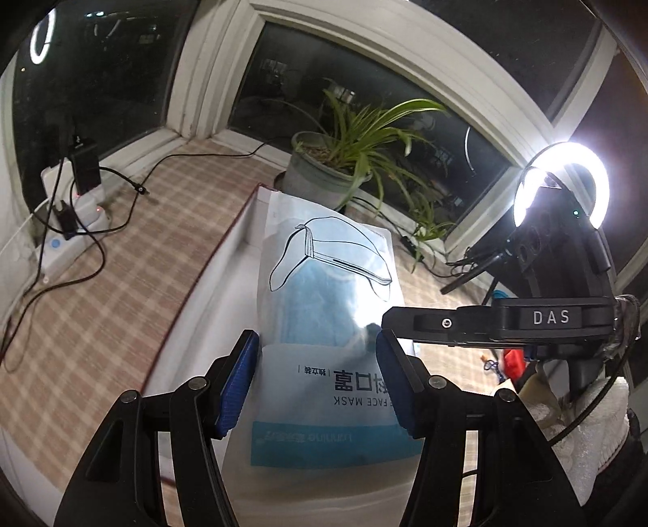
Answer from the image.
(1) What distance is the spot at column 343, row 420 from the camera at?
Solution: From the viewpoint of this photo, the spot at column 343, row 420 is 10.1 centimeters away.
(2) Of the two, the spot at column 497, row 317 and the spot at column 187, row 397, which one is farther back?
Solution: As for the spot at column 497, row 317 and the spot at column 187, row 397, the farther away is the spot at column 497, row 317.
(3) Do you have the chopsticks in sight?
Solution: No.
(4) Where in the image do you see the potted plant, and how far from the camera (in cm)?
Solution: column 324, row 170, 36.5 centimeters
